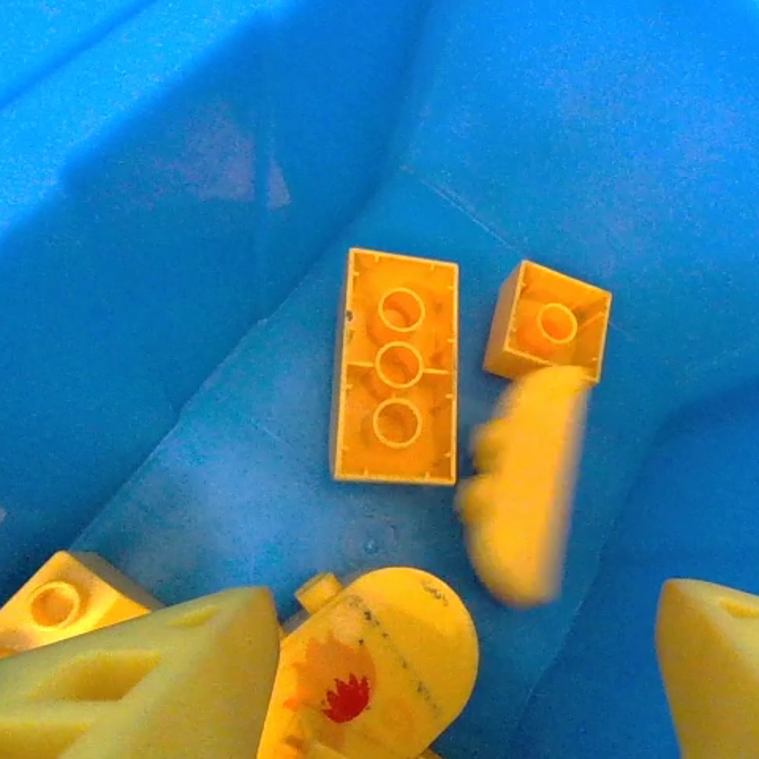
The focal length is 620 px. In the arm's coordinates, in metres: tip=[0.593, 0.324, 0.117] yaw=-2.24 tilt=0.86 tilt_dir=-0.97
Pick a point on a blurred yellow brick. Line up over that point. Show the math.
Blurred yellow brick: pixel (521, 483)
Spot straight below the gripper: (394, 616)
Error right in the image ≈ 0.035 m
Error up in the image ≈ 0.034 m
Image right, in the arm's axes = (cos(yaw), sin(yaw)) = (cos(-2.24), sin(-2.24)) = (-0.620, -0.784)
Image up, in the arm's axes = (-sin(yaw), cos(yaw)) = (0.784, -0.620)
Move = error right · image right + error up · image up = 0.035 · (-0.620, -0.784) + 0.034 · (0.784, -0.620) = (0.005, -0.049) m
Goal = tip + move = (0.593, 0.324) + (0.005, -0.049) = (0.598, 0.275) m
Length of the move = √(0.005² + (-0.049)²) = 0.049 m
Lined up to begin with (within 0.02 m)? 0.049 ≥ 0.02, so no
